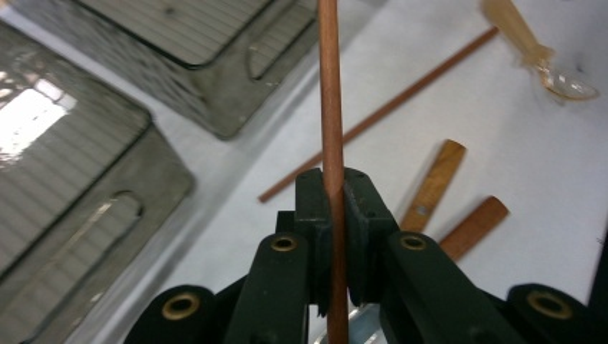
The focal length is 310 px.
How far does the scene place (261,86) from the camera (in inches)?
8.61

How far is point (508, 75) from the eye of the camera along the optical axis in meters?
0.254

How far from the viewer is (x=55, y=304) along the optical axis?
0.147 m

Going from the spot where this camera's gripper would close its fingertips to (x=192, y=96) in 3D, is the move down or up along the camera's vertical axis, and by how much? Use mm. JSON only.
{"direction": "up", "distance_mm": 53}

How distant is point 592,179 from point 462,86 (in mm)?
110

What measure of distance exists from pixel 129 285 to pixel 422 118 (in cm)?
22.8

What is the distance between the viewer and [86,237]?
142 millimetres

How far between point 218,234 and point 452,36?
0.254m

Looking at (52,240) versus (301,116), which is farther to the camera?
(301,116)

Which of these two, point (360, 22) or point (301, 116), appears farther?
point (360, 22)

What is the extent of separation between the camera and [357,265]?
3.12 inches

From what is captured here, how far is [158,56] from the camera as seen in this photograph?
167 mm

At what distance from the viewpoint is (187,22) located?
0.270 metres

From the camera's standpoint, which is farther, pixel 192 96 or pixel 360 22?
pixel 360 22

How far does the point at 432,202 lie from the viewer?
0.647 ft

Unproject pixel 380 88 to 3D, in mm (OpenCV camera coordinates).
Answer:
(61, -67, 247)

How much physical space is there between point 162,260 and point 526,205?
0.787 ft

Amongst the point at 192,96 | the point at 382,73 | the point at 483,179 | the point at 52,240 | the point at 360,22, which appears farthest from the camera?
the point at 360,22

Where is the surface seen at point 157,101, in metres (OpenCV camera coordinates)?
(-0.113, -0.055, 0.238)

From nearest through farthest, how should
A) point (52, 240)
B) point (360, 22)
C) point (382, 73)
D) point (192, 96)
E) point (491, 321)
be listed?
point (491, 321), point (52, 240), point (192, 96), point (382, 73), point (360, 22)

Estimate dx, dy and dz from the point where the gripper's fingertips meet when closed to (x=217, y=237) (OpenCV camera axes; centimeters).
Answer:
(-6.4, 3.4, 8.4)

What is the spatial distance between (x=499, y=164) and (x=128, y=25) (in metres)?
0.320

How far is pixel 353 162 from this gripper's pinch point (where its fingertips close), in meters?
0.110

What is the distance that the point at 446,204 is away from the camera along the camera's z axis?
20.8cm

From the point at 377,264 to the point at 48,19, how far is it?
0.302 m

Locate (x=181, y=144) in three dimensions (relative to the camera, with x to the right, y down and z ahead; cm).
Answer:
(-8.8, -2.1, 22.4)

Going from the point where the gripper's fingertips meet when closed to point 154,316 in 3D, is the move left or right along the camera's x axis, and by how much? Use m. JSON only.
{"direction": "left", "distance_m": 0.035}
